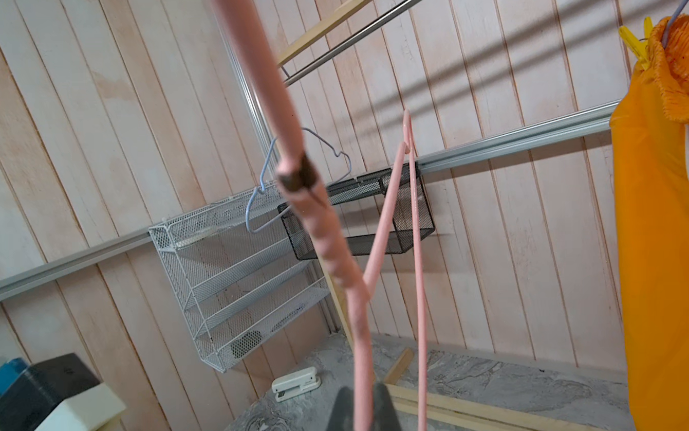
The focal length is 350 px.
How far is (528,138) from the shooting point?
0.508m

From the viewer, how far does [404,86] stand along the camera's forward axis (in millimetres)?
653

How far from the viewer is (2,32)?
0.654 m

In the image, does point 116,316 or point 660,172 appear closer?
point 660,172

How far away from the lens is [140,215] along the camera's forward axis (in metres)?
0.768

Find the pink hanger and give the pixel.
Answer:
[336,253]

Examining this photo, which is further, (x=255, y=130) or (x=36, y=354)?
(x=255, y=130)

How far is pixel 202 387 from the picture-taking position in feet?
2.657

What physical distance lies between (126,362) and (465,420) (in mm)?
657

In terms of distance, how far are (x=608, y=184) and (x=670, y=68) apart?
204 millimetres

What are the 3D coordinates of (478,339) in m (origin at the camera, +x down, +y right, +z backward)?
(0.243, 0.283, -0.712)

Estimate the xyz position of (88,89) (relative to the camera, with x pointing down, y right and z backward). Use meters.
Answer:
(-0.239, -0.516, -0.727)

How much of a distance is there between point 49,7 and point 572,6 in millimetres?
924

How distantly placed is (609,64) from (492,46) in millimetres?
163

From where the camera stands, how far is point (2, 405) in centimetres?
20.9

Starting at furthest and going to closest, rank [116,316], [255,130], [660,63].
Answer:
[255,130]
[116,316]
[660,63]

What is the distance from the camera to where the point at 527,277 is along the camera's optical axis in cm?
59.8

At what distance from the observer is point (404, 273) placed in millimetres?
808
